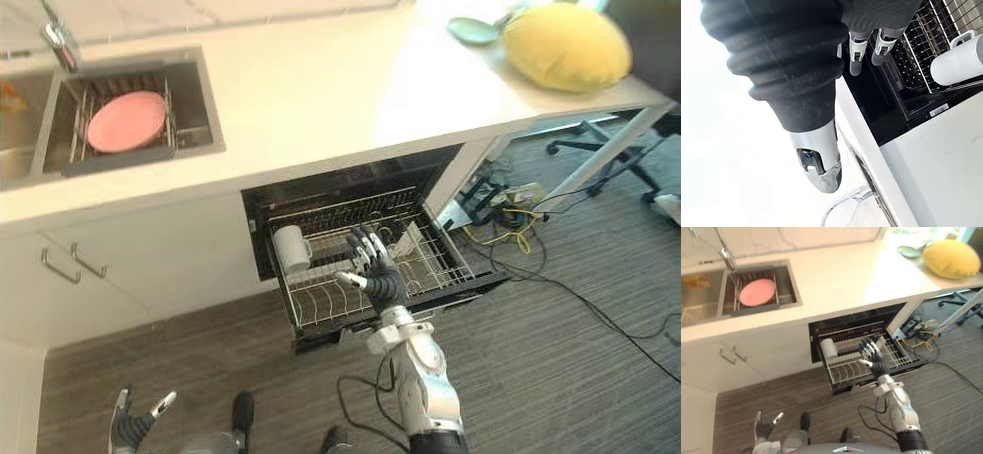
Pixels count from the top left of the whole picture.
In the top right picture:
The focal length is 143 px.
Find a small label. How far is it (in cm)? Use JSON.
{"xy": [937, 111], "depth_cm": 39.0}
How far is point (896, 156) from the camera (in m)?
0.374
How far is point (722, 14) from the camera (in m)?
0.039
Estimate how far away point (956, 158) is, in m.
0.387
